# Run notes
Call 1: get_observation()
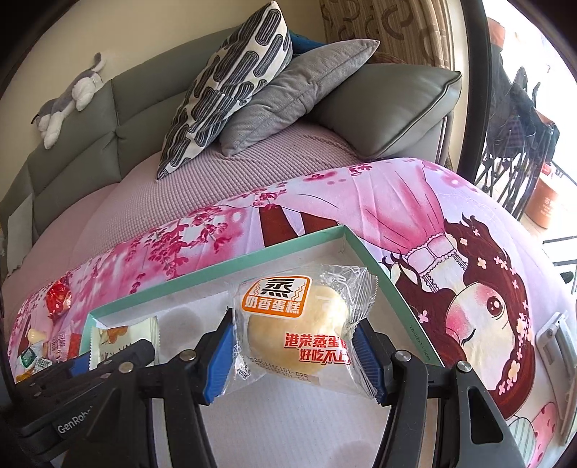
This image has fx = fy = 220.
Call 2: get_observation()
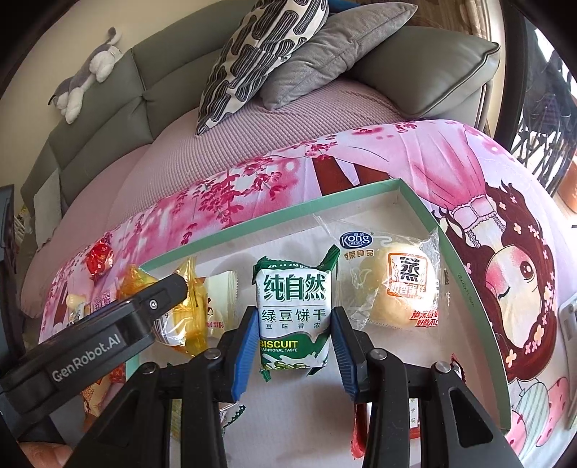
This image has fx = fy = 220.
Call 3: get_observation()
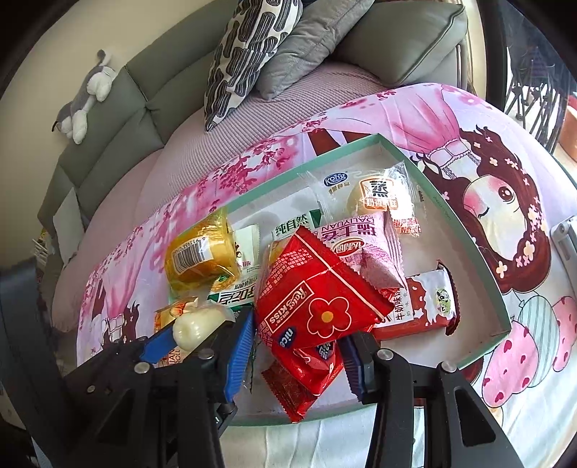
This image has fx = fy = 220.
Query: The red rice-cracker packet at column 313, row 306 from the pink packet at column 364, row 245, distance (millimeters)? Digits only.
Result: 47
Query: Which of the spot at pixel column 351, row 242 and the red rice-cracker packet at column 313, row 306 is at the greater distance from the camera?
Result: spot at pixel column 351, row 242
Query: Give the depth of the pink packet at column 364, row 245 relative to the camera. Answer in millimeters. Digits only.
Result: 116
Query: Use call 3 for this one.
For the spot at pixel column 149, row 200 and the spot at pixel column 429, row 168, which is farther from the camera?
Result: spot at pixel column 149, row 200
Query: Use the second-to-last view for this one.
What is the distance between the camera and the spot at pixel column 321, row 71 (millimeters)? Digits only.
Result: 318
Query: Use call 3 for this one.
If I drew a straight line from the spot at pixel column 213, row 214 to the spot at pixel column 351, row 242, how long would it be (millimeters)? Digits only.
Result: 141
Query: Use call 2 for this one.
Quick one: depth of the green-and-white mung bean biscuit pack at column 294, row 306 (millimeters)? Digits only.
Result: 115
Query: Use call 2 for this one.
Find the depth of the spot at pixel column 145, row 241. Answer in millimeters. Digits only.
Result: 276
